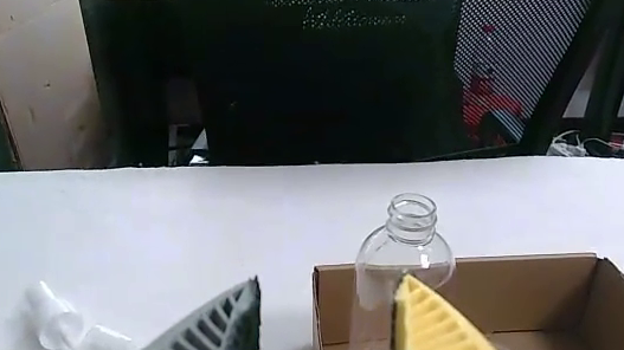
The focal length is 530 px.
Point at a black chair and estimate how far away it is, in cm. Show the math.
Pixel: (397, 46)
Opposite edges: (182, 28), (600, 28)
Size in the image = 600 − 182 = 418 px
True size ≈ 52.2 cm
Depth = focal length × true size ÷ size in the image = 530 × 52.2 ÷ 418 = 66.2 cm
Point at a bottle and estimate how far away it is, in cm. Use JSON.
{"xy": [401, 252], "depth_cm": 23.9}
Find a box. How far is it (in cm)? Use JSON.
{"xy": [605, 300], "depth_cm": 30.8}
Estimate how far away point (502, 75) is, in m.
0.71
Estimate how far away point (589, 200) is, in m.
0.48
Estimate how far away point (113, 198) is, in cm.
53.4
